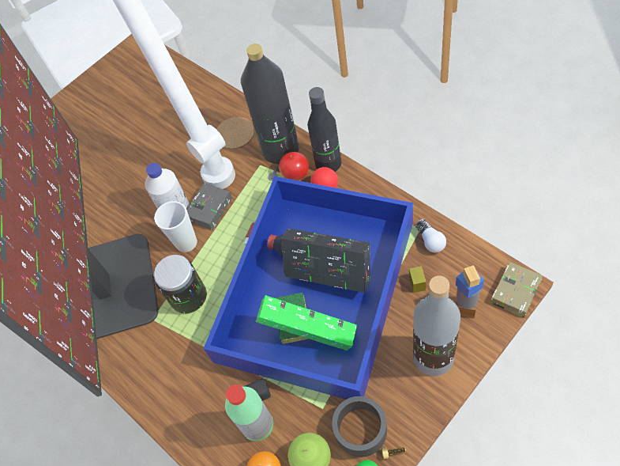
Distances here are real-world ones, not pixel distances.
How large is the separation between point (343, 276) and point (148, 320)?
0.410 m

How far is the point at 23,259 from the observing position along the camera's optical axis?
3.225ft

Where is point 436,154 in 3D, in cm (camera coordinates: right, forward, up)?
(44.3, 235.2, 27.4)

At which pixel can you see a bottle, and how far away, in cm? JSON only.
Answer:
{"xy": [268, 105], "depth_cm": 137.1}

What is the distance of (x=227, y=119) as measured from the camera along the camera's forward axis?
1.629m

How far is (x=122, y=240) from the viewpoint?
4.826 feet

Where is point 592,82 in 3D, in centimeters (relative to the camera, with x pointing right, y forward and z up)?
(102.3, 242.7, 54.3)

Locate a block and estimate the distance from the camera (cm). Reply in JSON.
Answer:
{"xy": [417, 279], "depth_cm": 130.3}

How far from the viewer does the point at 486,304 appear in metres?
1.300

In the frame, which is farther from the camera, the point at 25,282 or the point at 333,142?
the point at 333,142

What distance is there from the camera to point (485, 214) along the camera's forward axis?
7.227 ft

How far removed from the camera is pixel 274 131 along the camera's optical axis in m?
1.441

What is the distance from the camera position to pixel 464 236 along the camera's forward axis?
4.531 feet

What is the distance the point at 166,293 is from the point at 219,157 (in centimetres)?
33.8

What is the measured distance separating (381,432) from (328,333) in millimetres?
202

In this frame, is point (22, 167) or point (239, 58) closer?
point (22, 167)

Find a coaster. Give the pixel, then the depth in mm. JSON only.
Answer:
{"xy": [236, 132], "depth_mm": 1598}

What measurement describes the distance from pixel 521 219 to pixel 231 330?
3.980 ft

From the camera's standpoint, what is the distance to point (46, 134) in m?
1.258

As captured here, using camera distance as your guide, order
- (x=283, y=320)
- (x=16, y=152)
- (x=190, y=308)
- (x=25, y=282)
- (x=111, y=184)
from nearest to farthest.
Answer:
(x=25, y=282) → (x=16, y=152) → (x=283, y=320) → (x=190, y=308) → (x=111, y=184)
